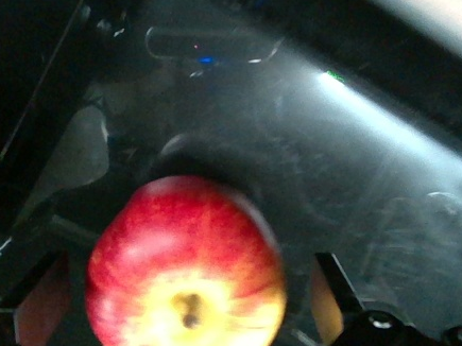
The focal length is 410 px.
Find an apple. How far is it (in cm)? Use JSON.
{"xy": [186, 287], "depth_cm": 13.0}
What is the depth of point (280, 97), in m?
0.185
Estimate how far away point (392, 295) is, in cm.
20.2
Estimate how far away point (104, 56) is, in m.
0.183
